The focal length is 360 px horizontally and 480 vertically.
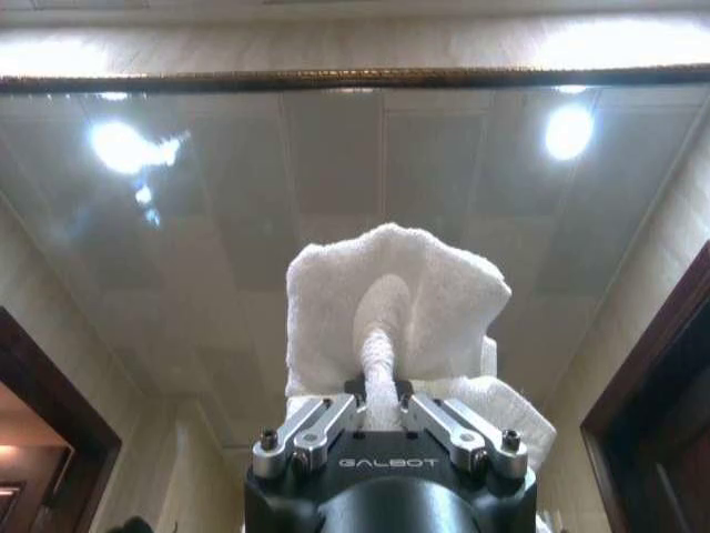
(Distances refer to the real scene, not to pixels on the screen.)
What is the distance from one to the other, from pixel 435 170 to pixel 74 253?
1.250m

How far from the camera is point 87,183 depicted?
1.096 m

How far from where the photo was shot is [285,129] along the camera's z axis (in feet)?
3.254

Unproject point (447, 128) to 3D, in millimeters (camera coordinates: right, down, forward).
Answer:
(242, -291, 981)

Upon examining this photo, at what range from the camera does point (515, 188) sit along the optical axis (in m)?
1.078

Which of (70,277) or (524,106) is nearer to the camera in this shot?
(524,106)

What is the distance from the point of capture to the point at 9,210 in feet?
3.774

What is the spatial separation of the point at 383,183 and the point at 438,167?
0.165 m

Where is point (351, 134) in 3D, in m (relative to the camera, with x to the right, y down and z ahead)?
(-0.022, -0.281, 0.996)

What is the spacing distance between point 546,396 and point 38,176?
6.708 feet

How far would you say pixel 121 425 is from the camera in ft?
5.260

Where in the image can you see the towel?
(428, 307)

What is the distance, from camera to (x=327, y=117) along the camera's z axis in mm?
971

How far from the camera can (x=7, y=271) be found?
1.152 meters

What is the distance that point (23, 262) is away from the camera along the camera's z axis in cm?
120.0

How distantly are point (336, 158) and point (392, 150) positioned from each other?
0.159m
